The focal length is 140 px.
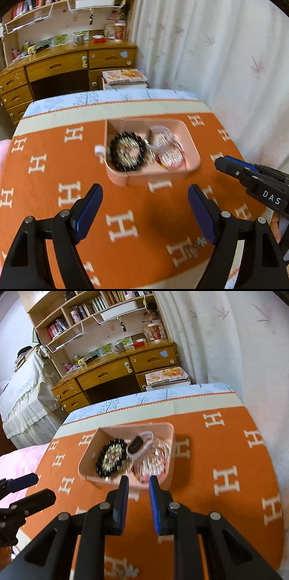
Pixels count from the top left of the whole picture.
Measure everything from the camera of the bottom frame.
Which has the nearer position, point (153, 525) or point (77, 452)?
point (153, 525)

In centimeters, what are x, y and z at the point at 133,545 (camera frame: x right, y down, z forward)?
(-1.6, 17.0, 16.1)

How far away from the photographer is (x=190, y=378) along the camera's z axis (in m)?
0.80

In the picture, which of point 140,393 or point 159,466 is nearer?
point 159,466

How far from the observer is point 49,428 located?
132.4 centimetres

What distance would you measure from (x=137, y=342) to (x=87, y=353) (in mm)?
601

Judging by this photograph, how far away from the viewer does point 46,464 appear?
0.37m

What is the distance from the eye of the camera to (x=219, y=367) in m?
0.40

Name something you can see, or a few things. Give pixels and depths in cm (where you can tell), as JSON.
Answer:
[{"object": "pink tray", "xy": [91, 446], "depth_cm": 28.5}, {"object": "black bead bracelet", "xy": [106, 462]}]

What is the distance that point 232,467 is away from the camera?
200 millimetres

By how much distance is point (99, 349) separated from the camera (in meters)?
1.27

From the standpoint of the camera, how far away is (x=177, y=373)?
0.75 metres

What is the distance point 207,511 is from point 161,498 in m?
0.14

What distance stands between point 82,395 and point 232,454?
1243 mm

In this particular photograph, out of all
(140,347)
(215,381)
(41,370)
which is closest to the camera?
(215,381)

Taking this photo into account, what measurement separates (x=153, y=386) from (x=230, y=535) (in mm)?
797

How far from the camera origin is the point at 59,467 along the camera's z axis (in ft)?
1.11

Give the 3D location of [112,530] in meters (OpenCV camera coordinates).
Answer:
(-0.018, 0.053, 0.061)
